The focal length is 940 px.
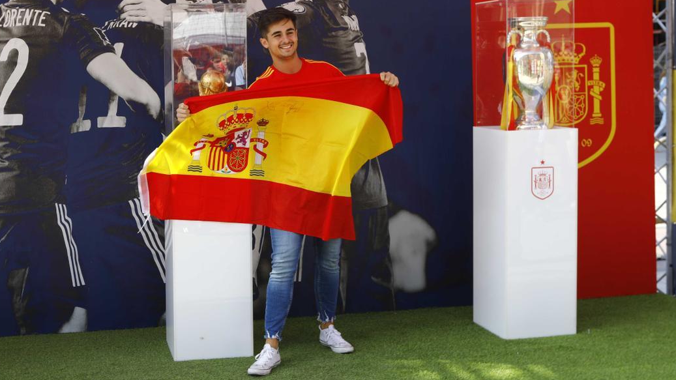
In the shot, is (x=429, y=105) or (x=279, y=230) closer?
(x=279, y=230)

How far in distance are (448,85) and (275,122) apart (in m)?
1.21

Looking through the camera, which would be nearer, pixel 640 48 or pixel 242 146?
pixel 242 146

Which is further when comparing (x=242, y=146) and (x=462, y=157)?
(x=462, y=157)

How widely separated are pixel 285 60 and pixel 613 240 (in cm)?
216

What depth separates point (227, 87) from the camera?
3822 millimetres

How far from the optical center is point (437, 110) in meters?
4.67

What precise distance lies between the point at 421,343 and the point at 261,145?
1.10m

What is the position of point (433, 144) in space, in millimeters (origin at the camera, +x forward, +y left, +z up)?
(4683, -474, 227)

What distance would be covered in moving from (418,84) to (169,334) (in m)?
1.71

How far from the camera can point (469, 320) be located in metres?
4.45

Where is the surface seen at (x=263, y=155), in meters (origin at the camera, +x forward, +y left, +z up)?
(3.83, 0.31, 0.14)

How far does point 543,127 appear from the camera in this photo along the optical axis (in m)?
4.08

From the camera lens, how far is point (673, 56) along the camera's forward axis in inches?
192

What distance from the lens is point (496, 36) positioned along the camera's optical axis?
4.20 meters

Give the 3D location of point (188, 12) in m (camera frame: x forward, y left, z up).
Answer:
(3.79, 0.61, 0.72)

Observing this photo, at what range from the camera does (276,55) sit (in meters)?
3.77

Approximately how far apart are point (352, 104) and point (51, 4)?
148 centimetres

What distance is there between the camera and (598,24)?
479 centimetres

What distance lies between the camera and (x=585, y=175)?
4844 millimetres

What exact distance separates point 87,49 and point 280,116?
106cm
